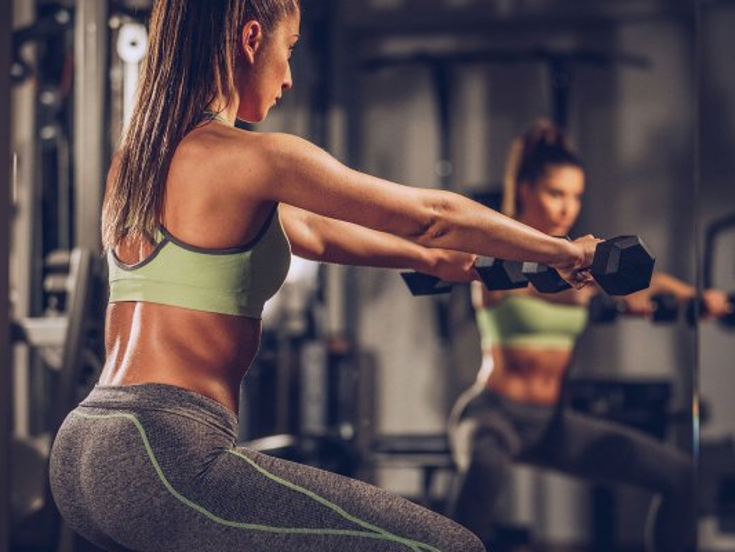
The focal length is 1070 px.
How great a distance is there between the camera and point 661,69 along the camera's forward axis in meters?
5.52

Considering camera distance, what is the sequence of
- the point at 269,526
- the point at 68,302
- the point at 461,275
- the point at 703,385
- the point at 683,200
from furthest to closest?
the point at 683,200 → the point at 703,385 → the point at 68,302 → the point at 461,275 → the point at 269,526

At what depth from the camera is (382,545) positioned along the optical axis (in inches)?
57.6

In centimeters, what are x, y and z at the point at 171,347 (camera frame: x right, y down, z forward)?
(-29, 10, 157)

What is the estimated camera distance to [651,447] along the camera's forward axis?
365cm

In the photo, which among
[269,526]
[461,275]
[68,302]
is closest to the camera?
[269,526]

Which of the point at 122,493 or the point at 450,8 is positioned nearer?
the point at 122,493

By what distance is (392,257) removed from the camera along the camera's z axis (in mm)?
2059

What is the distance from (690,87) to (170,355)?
4543mm

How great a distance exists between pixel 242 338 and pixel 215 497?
0.87ft

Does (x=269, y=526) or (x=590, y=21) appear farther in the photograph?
(x=590, y=21)

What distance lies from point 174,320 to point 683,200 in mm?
4369

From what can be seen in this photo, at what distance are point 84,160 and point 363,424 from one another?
2.40 meters

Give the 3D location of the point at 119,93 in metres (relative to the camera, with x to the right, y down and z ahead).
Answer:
(-0.83, -0.61, 3.56)

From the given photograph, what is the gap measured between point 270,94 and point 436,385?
163 inches

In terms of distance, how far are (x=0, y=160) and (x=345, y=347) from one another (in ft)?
10.1

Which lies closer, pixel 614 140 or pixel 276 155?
pixel 276 155

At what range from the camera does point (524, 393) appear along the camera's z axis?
3.63 m

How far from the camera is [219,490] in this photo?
4.86ft

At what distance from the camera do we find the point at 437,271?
6.74 ft

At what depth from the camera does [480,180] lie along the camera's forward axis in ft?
18.8

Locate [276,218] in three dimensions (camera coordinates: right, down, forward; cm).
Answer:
(-14, -9, 164)

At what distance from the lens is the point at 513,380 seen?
3625 millimetres
